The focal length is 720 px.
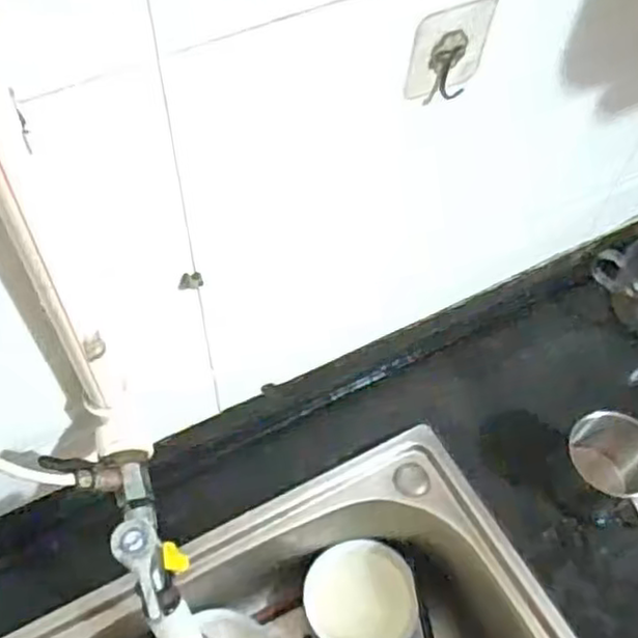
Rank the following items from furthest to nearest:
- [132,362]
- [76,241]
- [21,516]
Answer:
[21,516] → [132,362] → [76,241]

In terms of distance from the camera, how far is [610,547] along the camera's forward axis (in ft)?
2.162

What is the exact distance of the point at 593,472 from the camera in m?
0.706

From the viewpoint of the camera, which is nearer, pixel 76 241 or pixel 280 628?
pixel 76 241

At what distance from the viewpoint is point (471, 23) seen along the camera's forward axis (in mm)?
449

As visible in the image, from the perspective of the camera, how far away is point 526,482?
69.8 cm

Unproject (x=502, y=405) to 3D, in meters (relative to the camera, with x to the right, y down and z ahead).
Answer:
(0.190, 0.090, 0.737)

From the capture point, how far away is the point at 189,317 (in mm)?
525

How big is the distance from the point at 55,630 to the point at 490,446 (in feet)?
1.447

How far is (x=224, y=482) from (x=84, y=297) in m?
0.314

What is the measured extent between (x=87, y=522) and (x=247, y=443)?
16.4cm

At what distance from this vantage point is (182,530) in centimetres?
64.2

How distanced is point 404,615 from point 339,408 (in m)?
0.232

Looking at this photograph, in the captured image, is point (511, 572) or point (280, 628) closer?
point (511, 572)

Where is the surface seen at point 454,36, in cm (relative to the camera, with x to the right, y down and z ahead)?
(8.1, -16.7, 44.7)

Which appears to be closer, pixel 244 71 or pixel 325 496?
pixel 244 71

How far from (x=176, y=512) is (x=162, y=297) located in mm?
251

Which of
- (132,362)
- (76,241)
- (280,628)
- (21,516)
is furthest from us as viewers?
(280,628)

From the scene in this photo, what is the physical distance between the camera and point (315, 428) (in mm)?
713

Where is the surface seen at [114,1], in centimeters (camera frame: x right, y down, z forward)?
(-9.4, -14.5, 34.3)

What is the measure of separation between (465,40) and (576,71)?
309 millimetres

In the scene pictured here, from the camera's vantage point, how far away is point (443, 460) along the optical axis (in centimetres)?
69.6

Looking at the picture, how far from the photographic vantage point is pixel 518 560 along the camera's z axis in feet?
2.128
